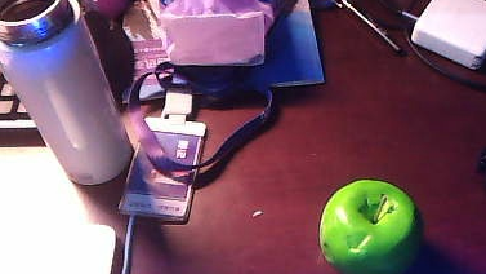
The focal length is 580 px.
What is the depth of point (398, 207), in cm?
45.0
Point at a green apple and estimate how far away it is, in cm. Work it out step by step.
Position in the image: (371, 224)
Opposite edges: (320, 232), (420, 232)
Apparent size = 420 - 320 = 100 px
Real size: about 7.7 cm
Depth = focal length * real size / apparent size = 580 * 7.7 / 100 = 44.7 cm
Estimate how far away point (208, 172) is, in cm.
55.0
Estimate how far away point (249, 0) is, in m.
0.588
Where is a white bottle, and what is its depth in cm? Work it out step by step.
Position in the image: (34, 30)
Opposite edges: (19, 98), (97, 53)
Apparent size = sqrt((97 - 19)^2 + (98 - 53)^2) = 90 px
Real size: about 6.7 cm
Depth = focal length * real size / apparent size = 580 * 6.7 / 90 = 43.2 cm
